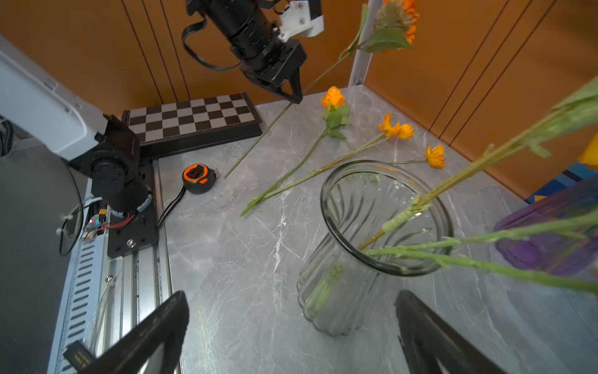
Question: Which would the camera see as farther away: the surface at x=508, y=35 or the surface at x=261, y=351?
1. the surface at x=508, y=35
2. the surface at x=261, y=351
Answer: 1. the surface at x=508, y=35

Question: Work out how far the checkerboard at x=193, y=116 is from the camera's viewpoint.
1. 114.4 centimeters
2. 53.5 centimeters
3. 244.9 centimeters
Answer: 2. 53.5 centimeters

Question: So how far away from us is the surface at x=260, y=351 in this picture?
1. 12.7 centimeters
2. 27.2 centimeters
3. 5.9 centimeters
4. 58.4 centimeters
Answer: 2. 27.2 centimeters

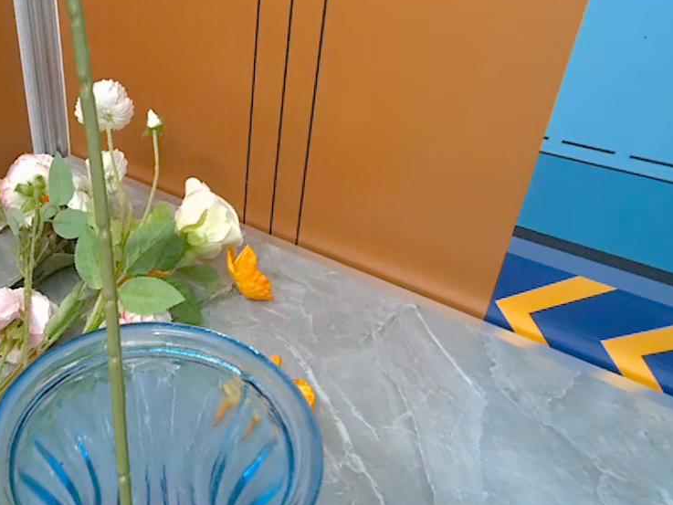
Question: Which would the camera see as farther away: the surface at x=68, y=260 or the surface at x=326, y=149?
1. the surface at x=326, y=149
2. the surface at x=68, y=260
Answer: 1. the surface at x=326, y=149

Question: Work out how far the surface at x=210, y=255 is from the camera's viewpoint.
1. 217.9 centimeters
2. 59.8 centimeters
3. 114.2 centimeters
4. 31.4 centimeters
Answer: 2. 59.8 centimeters

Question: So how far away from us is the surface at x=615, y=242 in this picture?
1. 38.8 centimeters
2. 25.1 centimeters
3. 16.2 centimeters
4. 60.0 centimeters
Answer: 4. 60.0 centimeters

